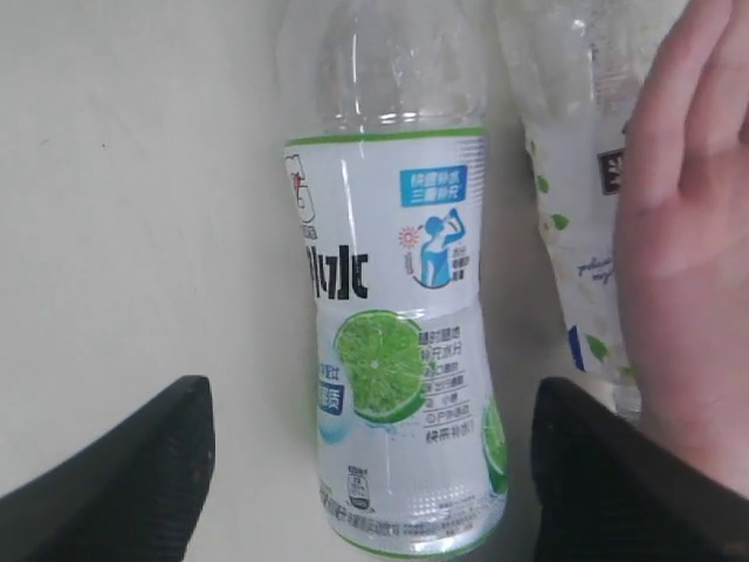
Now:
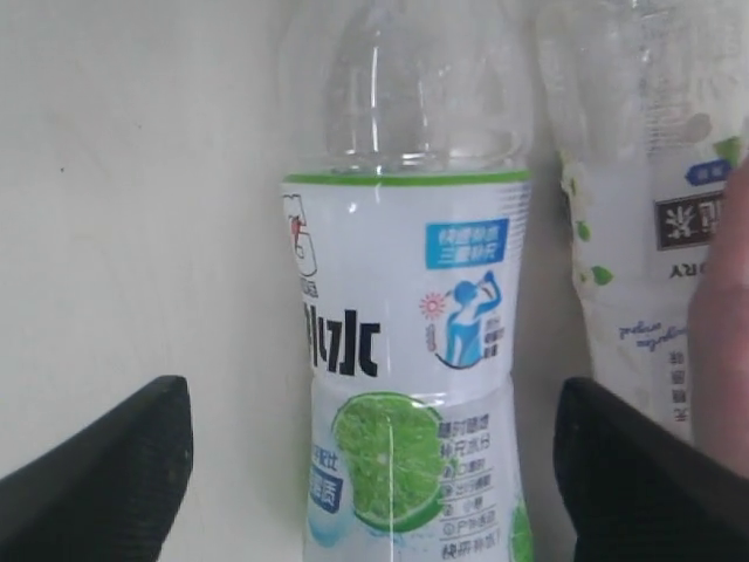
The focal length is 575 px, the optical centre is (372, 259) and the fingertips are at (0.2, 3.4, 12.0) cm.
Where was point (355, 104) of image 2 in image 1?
[339, 78]
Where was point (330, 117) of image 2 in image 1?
[320, 89]
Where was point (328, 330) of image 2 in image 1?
[326, 265]
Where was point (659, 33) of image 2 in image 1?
[600, 10]
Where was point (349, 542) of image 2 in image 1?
[351, 436]
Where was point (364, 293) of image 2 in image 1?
[353, 230]
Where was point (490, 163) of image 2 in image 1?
[451, 120]
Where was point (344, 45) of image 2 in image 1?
[330, 31]
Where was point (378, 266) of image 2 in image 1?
[364, 208]
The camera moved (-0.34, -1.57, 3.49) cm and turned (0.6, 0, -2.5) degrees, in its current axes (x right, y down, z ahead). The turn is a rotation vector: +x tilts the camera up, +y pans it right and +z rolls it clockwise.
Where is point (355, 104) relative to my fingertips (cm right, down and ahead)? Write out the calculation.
Same point in image 1: (339, 78)
Lens distortion: small
Corrected for the turn = (339, 78) rotated by (-0.6, 0, 2.5) degrees = (347, 83)
Shift in y = 83 - 104 = -21 px
Pixels from centre = 83 - 259 = -176 px
Depth = (focal length * move down - pixels from centre * move ahead) / shift = (575 * (-1.57) - (-176) * 3.49) / (-21) = (-902.75 - (-614.24)) / (-21) = -288.51 / (-21) = 13.7 cm
Right of the camera = (x - centre x) * depth / focal length = (355 - 372) * 13.7 / 575 = -0.4 cm
Down from the camera = (y - centre y) * depth / focal length = (104 - 259) * 13.7 / 575 = -3.7 cm
Offset = (right, down, depth) - fingertips = (-0.4, -3.7, 13.7) - (0.2, 3.4, 12.0) = (-0.6, -7.1, 1.7) cm
Is that point where the fingertips would close? no
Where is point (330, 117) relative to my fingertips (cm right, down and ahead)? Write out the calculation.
Same point in image 1: (320, 89)
Lens distortion: small
Corrected for the turn = (320, 89) rotated by (-0.6, 0, 2.5) degrees = (327, 93)
Shift in y = 93 - 117 = -24 px
Pixels from centre = 93 - 259 = -166 px
Depth = (focal length * move down - pixels from centre * move ahead) / shift = (575 * (-1.57) - (-166) * 3.49) / (-24) = (-902.75 - (-579.34)) / (-24) = -323.41 / (-24) = 13.5 cm
Right of the camera = (x - centre x) * depth / focal length = (330 - 372) * 13.5 / 575 = -1.0 cm
Down from the camera = (y - centre y) * depth / focal length = (117 - 259) * 13.5 / 575 = -3.3 cm
Offset = (right, down, depth) - fingertips = (-1.0, -3.3, 13.5) - (0.2, 3.4, 12.0) = (-1.2, -6.7, 1.5) cm
Is that point where the fingertips would close? no
